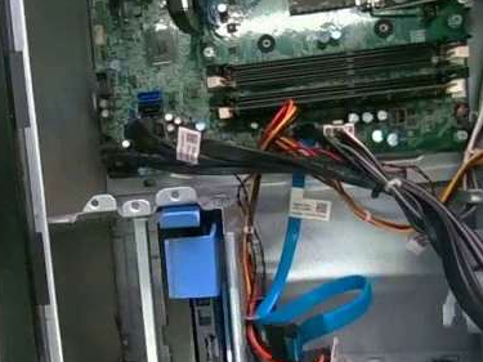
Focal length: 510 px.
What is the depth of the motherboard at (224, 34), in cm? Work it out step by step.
Physical size ≈ 24.5 cm
Edge pixels: (93, 34), (468, 34)
Size in pixels = 468 − 93 = 375 px
Depth = focal length × physical size ÷ size in pixels = 510 × 24.5 ÷ 375 = 33.3 cm
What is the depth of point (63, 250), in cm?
29.1
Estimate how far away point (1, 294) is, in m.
0.218
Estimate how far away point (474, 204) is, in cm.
30.2
